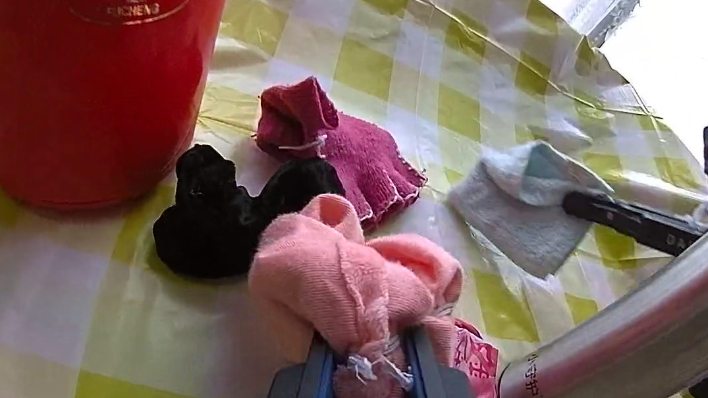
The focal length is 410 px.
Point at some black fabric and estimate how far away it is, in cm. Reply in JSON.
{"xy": [211, 228], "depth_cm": 17.0}
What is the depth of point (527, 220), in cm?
29.5
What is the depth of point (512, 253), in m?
0.299
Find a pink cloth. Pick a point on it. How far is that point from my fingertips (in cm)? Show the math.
Where the fingertips would meet: pixel (370, 327), depth ~ 13.1 cm
Pink cloth: pixel (299, 124), depth ~ 24.2 cm
Forward = object depth - fingertip depth = 24.2 - 13.1 = 11.1 cm
Right of the fingertips ~ -4.3 cm
Down from the fingertips ~ -9.5 cm
Distance = sqrt(forward**2 + right**2 + down**2) = sqrt(11.1**2 + (-4.3)**2 + (-9.5)**2) = 15.2 cm
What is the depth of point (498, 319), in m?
0.279
